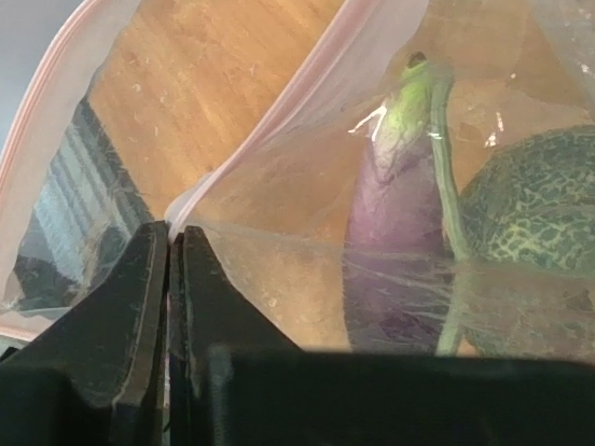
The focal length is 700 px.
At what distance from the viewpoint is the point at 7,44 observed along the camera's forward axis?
70.3 centimetres

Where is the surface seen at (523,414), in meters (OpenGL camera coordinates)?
(0.010, -0.009, -0.035)

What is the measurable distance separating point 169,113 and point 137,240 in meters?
0.528

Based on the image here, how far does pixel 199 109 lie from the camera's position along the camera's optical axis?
60.8cm

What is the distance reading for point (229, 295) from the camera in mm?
103

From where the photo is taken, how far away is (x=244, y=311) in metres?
0.096

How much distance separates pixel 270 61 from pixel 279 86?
2.3 cm

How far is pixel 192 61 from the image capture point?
616 millimetres

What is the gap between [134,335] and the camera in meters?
0.086

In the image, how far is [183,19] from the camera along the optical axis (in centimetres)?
62.8

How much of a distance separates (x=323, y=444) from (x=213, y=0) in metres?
0.607

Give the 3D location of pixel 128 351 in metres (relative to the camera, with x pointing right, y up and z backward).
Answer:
(-0.020, -0.015, -0.080)

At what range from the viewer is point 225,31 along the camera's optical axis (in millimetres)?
586

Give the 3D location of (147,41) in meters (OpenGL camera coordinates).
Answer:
(-0.149, 0.181, -0.667)

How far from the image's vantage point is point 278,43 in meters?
0.544
